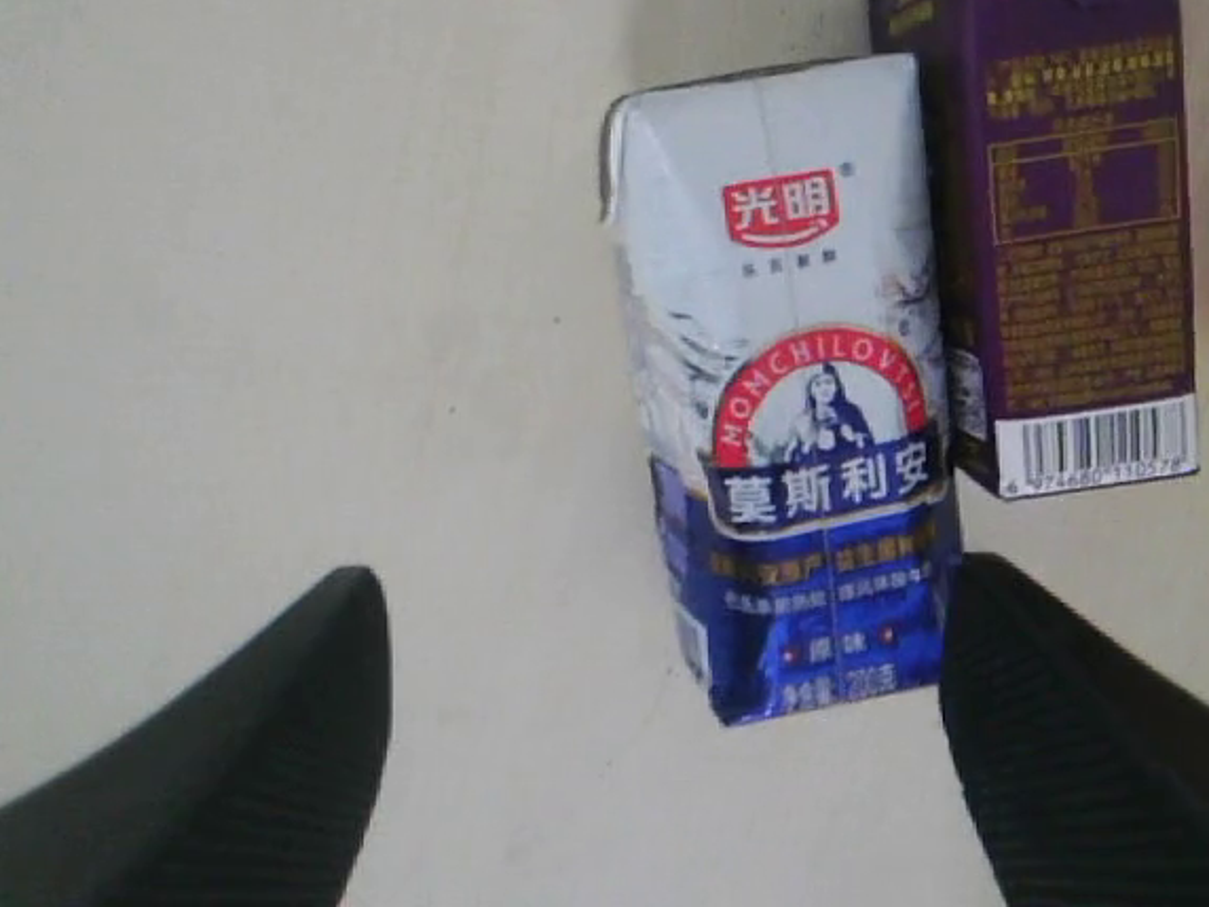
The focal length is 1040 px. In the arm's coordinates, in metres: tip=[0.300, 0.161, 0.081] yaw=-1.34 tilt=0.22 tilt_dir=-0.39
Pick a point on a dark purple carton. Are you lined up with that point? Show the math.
Dark purple carton: at (1038, 20)
Where the gripper would land: (603, 439)
Offset right in the picture ≈ 0.057 m
Offset up in the picture ≈ 0.075 m
Picture right, in the arm's axes = (cos(yaw), sin(yaw)) = (cos(-1.34), sin(-1.34)) = (0.229, -0.973)
Picture up, in the arm's axes = (-sin(yaw), cos(yaw)) = (0.973, 0.229)
Move = offset right × picture right + offset up × picture up = 0.057 × (0.229, -0.973) + 0.075 × (0.973, 0.229) = (0.086, -0.038) m
Target = tip + move = (0.300, 0.161) + (0.086, -0.038) = (0.386, 0.123) m
Length of the move = √(0.086² + (-0.038)²) = 0.094 m
Lined up (within 0.02 m)? 0.094 ≥ 0.02, so no
